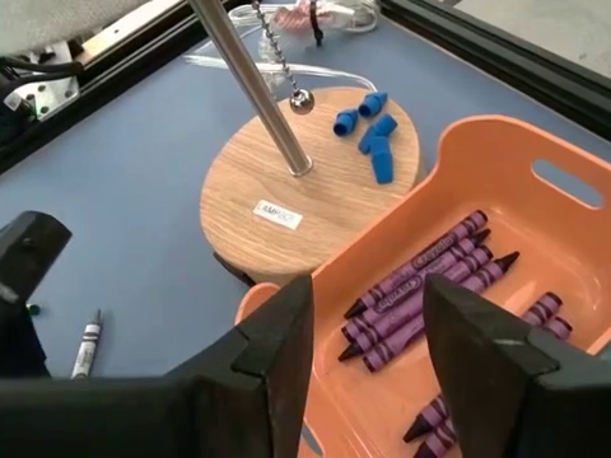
> So how far away from us is the purple crayon seen at (474,222) in this picture in mm? Number only.
216
> Lateral offset direction of the purple crayon seen at (474,222) relative to the TCP: left or right?
right
> In the left-right direction, how far is the orange bin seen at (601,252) from the fingers in mm?
106 to the right
> find the forward offset of the orange bin from the fingertips along the tool axis
(Unit: mm) Number only.
65
